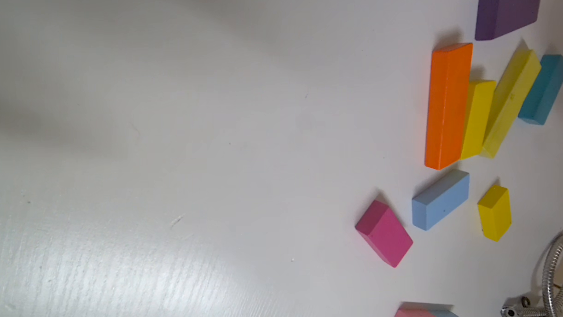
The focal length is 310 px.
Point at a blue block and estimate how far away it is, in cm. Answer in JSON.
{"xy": [445, 193], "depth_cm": 27.9}
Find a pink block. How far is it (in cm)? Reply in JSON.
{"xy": [378, 226], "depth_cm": 24.8}
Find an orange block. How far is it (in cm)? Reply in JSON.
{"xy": [451, 59], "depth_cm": 22.7}
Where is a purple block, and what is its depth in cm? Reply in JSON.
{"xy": [507, 9], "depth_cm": 23.8}
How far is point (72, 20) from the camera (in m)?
0.129
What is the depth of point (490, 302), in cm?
45.2
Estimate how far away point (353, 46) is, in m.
0.198
